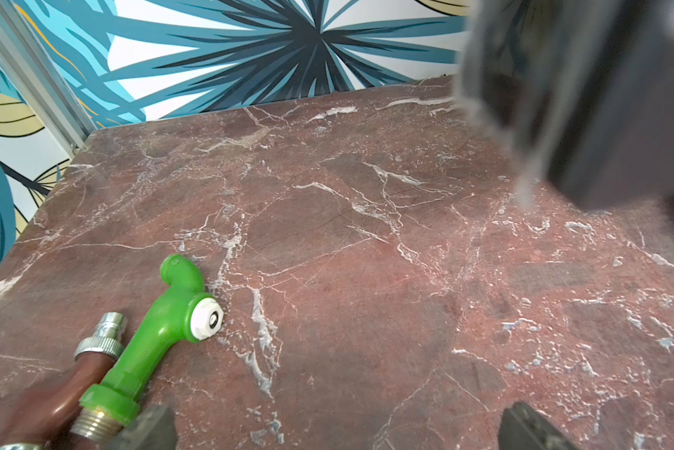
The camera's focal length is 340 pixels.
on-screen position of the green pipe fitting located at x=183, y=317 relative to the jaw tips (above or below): Above.
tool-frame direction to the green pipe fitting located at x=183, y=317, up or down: Down.
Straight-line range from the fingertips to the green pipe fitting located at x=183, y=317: 13.2 cm.
